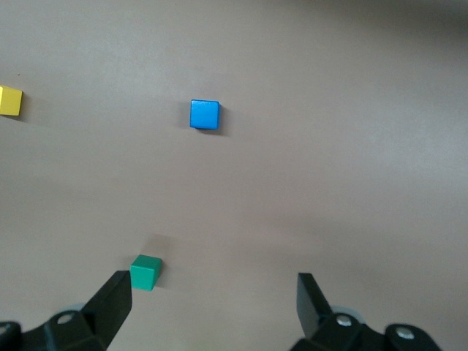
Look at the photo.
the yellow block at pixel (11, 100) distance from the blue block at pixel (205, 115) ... 37.4 centimeters
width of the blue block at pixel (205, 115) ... 5.5 centimeters
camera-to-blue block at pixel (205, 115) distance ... 50.8 centimeters
